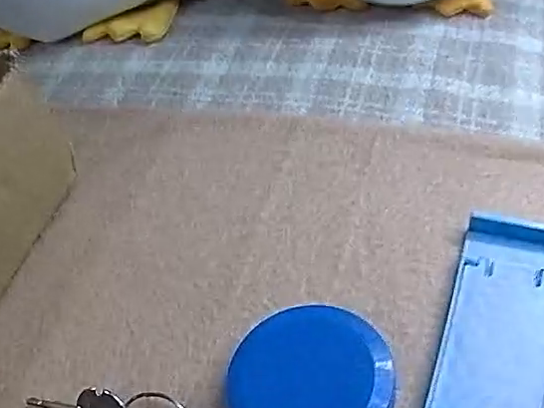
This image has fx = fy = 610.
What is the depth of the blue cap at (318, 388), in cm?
17.7
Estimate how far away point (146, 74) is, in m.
0.294
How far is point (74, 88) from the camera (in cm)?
30.2
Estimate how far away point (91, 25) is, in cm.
31.9
